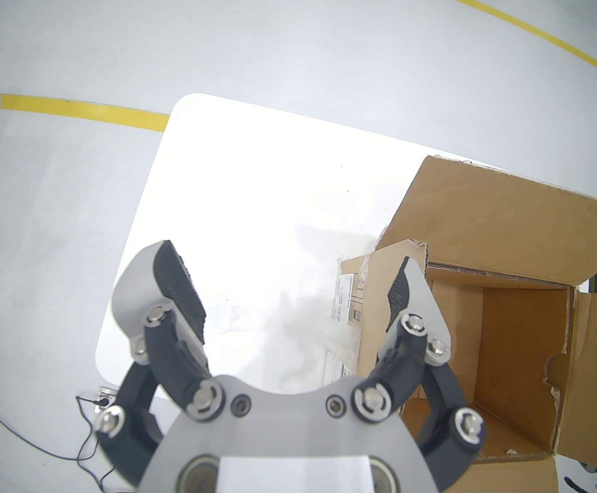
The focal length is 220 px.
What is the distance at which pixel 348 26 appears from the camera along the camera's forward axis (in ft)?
3.968

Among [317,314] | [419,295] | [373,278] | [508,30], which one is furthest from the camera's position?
[508,30]

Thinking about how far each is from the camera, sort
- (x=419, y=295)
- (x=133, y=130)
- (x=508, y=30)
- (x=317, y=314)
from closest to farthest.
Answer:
1. (x=419, y=295)
2. (x=317, y=314)
3. (x=133, y=130)
4. (x=508, y=30)

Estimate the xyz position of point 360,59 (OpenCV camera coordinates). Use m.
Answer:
(0.397, -1.048, 1.185)

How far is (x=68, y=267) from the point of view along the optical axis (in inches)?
37.98

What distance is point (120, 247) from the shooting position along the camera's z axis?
0.993 metres

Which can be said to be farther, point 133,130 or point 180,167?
point 133,130

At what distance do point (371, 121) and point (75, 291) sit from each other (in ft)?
5.407

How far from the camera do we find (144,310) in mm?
85

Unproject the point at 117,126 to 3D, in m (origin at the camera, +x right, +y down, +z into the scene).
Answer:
(-0.870, -0.613, 1.070)

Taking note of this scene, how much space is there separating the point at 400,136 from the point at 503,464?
50.31 inches

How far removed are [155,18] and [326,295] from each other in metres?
1.806

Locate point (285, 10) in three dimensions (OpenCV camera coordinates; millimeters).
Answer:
(-22, -1374, 1204)

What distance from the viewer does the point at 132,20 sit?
1156 millimetres

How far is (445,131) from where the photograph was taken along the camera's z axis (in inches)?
45.36

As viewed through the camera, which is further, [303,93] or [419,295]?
[303,93]

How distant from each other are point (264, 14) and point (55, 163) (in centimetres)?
138.8

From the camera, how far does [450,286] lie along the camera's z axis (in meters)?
0.418

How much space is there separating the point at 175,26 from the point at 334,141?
1453 mm

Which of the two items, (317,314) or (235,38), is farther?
(235,38)

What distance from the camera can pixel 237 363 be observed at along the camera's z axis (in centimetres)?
39.3

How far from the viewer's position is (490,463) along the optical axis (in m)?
0.235

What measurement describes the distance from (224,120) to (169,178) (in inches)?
6.37
